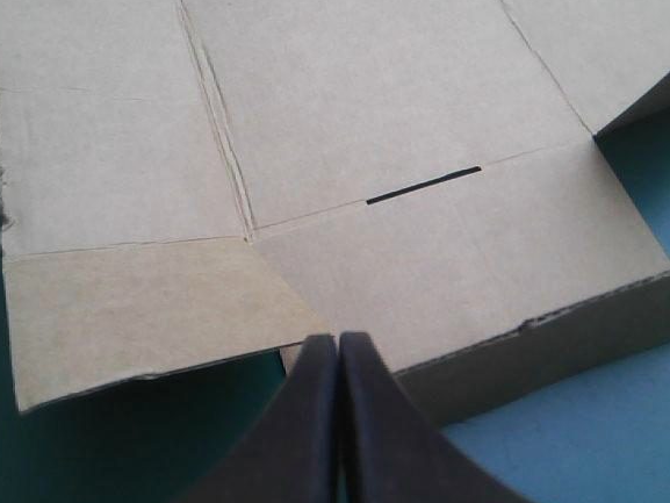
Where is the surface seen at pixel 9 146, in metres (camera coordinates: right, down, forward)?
(-0.152, -0.049, 0.268)

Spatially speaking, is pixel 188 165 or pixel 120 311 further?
pixel 188 165

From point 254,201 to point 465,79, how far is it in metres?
0.138

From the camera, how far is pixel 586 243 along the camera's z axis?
281mm

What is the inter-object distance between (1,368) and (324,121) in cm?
19.2

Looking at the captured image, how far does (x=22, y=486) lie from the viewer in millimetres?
238

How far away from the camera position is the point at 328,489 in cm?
6.9

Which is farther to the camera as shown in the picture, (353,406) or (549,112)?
(549,112)

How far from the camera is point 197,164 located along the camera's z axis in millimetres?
294

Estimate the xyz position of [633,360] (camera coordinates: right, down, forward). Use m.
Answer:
(0.134, 0.049, 0.264)

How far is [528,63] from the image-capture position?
1.068 ft

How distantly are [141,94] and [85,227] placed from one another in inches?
3.53

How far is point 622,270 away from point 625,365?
1.76 inches

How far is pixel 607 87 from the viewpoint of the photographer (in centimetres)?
31.9

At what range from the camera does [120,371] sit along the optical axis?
0.561 feet

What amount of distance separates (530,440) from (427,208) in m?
0.114

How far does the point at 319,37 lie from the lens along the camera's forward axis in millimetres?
331

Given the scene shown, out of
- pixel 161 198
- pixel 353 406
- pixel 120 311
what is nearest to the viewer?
pixel 353 406

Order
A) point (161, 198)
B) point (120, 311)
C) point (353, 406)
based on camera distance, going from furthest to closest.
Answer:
point (161, 198) > point (120, 311) > point (353, 406)

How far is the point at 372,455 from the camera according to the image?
7.5cm

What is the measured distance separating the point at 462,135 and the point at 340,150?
0.216 feet

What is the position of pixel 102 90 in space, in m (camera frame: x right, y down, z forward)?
(-0.126, -0.088, 0.309)

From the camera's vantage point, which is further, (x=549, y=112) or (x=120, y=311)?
(x=549, y=112)
